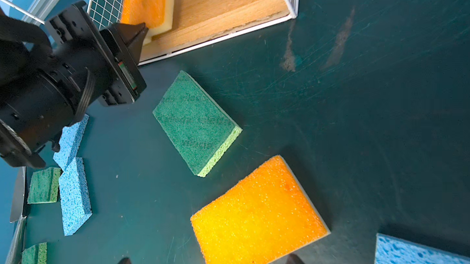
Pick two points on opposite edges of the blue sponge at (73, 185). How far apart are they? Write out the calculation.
Physical size ≈ 12.8 cm
Opposite edges: (71, 161), (78, 229)
Size in the image = √((78 − 71)² + (229 − 161)²) = 68 px
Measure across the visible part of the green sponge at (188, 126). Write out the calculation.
Physical size ≈ 7.1 cm
Opposite edges: (172, 143), (215, 102)
Size in the image = √((215 − 172)² + (143 − 102)²) = 59 px
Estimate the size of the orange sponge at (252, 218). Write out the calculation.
Physical size ≈ 11.4 cm
Opposite edges: (200, 245), (305, 193)
Size in the image = √((305 − 200)² + (245 − 193)²) = 117 px
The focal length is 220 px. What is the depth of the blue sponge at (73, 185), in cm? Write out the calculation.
Depth = focal length × physical size ÷ size in the image = 220 × 12.8 ÷ 68 = 41.4 cm
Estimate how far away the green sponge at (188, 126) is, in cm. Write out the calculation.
Depth = focal length × physical size ÷ size in the image = 220 × 7.1 ÷ 59 = 26.5 cm
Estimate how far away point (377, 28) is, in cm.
18.4
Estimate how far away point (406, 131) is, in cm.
16.2
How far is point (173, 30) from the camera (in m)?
0.32
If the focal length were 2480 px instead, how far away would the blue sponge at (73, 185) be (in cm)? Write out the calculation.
Depth = focal length × physical size ÷ size in the image = 2480 × 12.8 ÷ 68 = 466.8 cm
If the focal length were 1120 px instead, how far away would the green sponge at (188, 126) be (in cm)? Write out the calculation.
Depth = focal length × physical size ÷ size in the image = 1120 × 7.1 ÷ 59 = 134.8 cm
